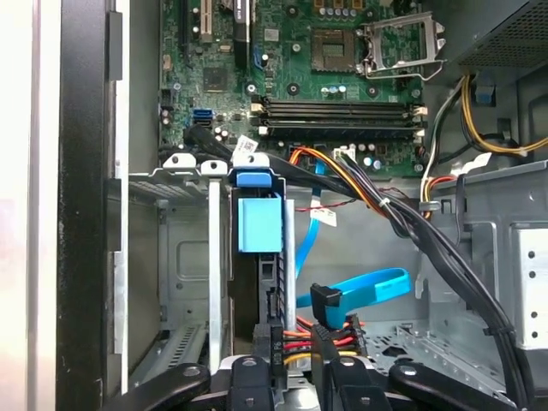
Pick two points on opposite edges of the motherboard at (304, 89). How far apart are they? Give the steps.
Real span ≈ 24.0 cm
Edges: (161, 89), (421, 89)
Span in the image = 421 - 161 = 260 px
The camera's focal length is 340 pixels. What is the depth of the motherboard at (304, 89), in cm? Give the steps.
Distance = focal length * real span / span in the image = 340 * 24.0 / 260 = 31.4 cm
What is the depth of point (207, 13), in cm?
29.3
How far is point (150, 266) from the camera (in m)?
0.277
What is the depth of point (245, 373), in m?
0.106
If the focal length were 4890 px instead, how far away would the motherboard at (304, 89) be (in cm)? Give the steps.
Distance = focal length * real span / span in the image = 4890 * 24.0 / 260 = 451.4 cm
